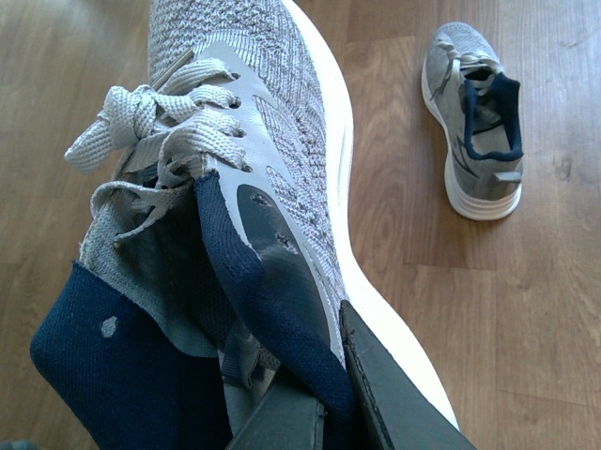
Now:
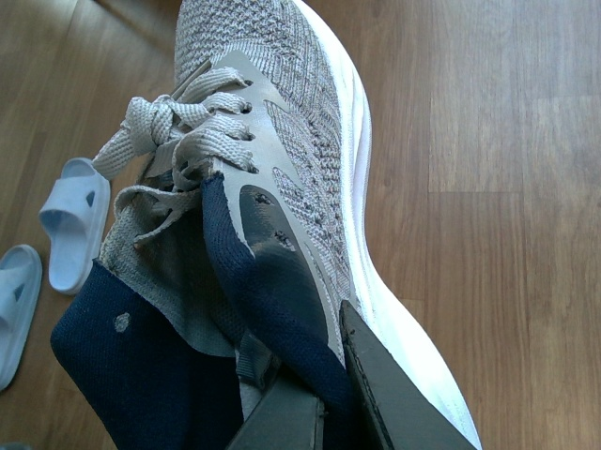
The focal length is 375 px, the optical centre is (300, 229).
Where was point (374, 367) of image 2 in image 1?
on the gripper
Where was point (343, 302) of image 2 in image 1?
on the gripper
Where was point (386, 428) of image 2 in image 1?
on the gripper
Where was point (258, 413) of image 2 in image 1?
on the gripper
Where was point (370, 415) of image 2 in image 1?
on the gripper
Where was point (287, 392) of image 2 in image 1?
on the gripper
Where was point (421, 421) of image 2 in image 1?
on the gripper
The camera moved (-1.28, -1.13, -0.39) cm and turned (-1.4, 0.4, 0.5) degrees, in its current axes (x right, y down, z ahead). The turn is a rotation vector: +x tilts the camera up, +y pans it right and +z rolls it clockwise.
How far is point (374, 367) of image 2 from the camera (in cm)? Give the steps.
Same point in image 1: it moves with the camera, so can't triangulate
Estimated depth ≈ 7.1 cm
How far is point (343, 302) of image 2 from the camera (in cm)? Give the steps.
Same point in image 1: it moves with the camera, so can't triangulate
Estimated depth ≈ 9.2 cm
